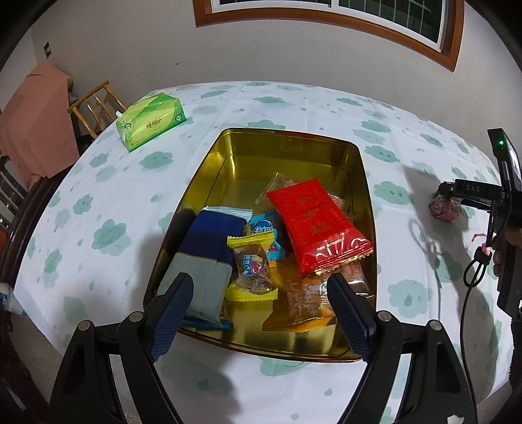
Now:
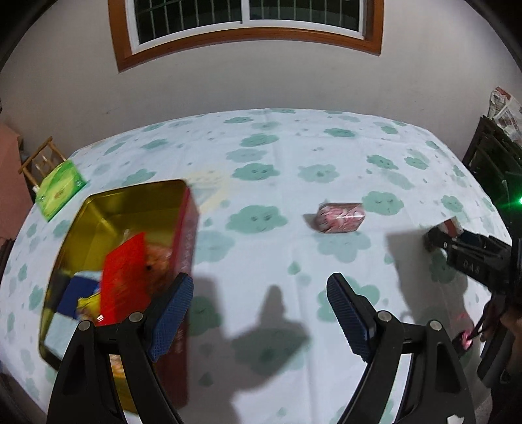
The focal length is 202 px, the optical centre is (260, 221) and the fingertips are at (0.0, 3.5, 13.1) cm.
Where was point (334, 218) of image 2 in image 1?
[447, 208]
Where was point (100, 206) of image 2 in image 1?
[234, 142]
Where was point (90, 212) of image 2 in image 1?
[224, 145]
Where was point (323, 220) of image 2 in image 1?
[439, 207]
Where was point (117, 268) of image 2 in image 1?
[306, 207]
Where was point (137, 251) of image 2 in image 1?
[324, 195]
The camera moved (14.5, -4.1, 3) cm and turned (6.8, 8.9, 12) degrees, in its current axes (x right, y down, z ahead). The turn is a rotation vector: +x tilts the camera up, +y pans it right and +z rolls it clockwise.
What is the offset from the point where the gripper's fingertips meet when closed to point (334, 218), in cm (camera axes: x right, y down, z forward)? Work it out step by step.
Same point in image 1: (447, 208)
Lens distortion: too large to triangulate
Estimated depth ≈ 19.9 cm
Right of the camera ≈ 7.7 cm
Down from the camera ≈ -0.3 cm
Offset = (right, down, depth) - fingertips = (7.7, -0.3, 19.9) - (0.0, 3.5, 13.1) = (7.7, -3.8, 6.8) cm
Between the fingers? no
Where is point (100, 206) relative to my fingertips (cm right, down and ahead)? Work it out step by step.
Same point in image 1: (234, 142)
Lens distortion: too large to triangulate
Estimated depth ≈ 22.5 cm
Right of the camera ≈ -23.3 cm
Down from the camera ≈ -2.3 cm
Offset = (right, down, depth) - fingertips = (-23.3, -2.3, 22.5) - (0.0, 3.5, 13.1) = (-23.3, -5.8, 9.4) cm
Between the fingers? no
